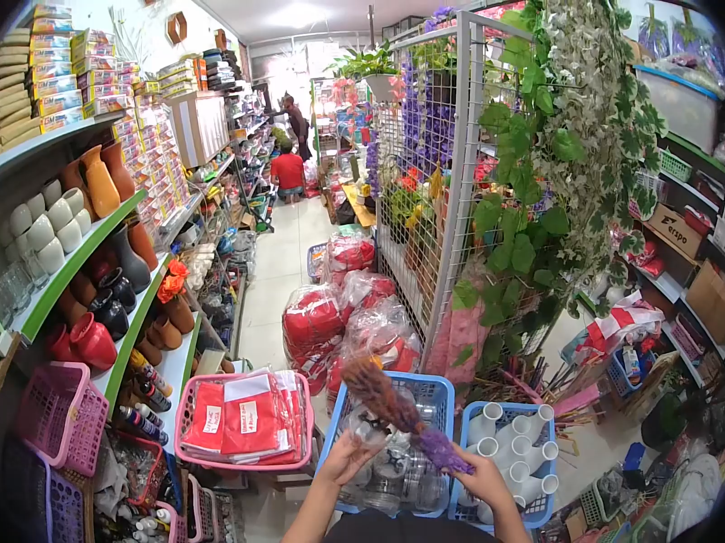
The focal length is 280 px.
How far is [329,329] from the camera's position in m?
1.516

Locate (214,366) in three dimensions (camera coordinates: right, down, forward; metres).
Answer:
(-0.871, 0.564, 1.395)

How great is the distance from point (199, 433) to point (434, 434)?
715mm

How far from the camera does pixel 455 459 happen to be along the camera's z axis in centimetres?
37.3

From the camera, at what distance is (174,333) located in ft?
3.630

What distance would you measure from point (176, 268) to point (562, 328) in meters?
2.578

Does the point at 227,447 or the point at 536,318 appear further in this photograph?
the point at 536,318

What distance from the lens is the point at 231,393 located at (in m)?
0.730

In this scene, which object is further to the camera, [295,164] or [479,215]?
[295,164]

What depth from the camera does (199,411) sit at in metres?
0.709

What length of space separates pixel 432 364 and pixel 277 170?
3.368 metres

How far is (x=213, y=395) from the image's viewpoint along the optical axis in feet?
2.411

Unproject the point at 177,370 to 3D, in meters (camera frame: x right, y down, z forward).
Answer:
(-0.879, 0.476, 1.045)

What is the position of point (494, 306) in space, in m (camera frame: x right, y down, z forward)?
(0.392, 0.106, 0.755)

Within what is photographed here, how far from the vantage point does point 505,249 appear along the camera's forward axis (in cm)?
65.2

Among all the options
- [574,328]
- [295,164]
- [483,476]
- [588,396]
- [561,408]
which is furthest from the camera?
[295,164]

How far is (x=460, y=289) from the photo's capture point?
0.745 m

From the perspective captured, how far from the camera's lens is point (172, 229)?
1176 millimetres

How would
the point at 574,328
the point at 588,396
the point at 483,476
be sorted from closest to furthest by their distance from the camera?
the point at 483,476, the point at 588,396, the point at 574,328

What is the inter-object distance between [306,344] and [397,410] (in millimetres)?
1146

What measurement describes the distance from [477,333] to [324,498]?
623 mm

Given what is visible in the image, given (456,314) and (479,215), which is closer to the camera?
(479,215)

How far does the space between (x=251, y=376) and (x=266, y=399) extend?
0.320 ft
